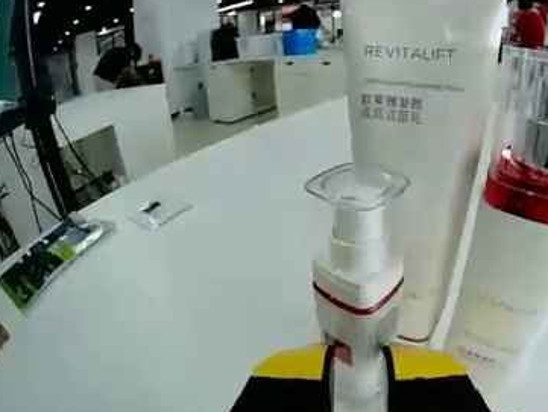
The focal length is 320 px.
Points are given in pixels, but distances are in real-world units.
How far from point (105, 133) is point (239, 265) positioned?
179.6 cm

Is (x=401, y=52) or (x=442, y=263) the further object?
(x=442, y=263)

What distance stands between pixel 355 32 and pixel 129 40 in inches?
214.49

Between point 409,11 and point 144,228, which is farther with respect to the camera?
point 144,228

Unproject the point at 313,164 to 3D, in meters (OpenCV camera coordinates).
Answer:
(0.051, -0.054, 0.418)

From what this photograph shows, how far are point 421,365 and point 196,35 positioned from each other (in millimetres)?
4629

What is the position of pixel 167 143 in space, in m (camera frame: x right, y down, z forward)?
(-0.692, -0.383, 1.950)

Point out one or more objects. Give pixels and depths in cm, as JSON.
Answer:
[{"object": "white table", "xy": [144, 333], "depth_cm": 20.6}, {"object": "white REVITALIFT tube", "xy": [424, 134], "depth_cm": 9.1}, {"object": "taller bottle", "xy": [545, 212], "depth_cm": 6.3}, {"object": "small white pump bottle", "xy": [355, 288], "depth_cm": 9.3}]

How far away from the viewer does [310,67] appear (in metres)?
2.476

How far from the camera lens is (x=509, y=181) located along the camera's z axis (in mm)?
72

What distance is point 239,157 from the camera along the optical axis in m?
0.481

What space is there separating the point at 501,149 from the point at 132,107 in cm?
194.3

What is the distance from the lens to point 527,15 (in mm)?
2315

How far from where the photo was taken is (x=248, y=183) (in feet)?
1.296

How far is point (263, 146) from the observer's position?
51.2cm

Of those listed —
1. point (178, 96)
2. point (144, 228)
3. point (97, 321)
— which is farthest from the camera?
point (178, 96)

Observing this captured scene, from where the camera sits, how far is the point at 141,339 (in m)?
0.200

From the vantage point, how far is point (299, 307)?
0.687 ft
